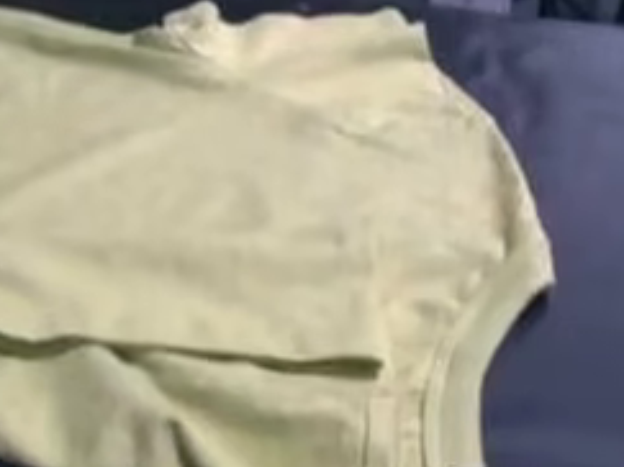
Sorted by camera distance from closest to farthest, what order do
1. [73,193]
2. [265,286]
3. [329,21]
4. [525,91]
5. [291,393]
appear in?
[291,393] < [265,286] < [73,193] < [525,91] < [329,21]

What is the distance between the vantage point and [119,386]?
0.936 ft

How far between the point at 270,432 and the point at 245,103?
9.35 inches

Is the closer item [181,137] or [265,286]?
[265,286]

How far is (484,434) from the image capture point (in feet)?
0.936

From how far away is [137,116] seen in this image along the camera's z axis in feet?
1.497

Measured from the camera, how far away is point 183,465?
26.2cm

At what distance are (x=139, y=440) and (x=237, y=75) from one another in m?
0.275

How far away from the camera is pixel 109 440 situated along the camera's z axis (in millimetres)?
271

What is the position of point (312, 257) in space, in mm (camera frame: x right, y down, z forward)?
(-1, 11, 355)

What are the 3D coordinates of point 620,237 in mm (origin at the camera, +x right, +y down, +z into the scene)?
(135, 2, 382)

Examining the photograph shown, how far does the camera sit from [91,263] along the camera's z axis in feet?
1.138

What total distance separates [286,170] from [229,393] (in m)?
0.155

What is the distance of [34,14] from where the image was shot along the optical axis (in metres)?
0.584

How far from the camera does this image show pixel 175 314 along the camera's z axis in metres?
0.322

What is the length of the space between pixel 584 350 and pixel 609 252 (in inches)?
2.64

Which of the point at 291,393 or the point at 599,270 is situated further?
the point at 599,270

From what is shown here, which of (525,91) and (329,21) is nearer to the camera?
(525,91)

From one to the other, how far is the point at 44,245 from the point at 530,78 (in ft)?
0.986

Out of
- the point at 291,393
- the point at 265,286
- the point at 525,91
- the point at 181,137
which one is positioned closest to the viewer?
the point at 291,393

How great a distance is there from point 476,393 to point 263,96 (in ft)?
0.780

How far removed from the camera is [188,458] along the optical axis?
0.262 meters

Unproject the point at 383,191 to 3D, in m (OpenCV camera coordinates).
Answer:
(0.033, -0.019, 0.400)
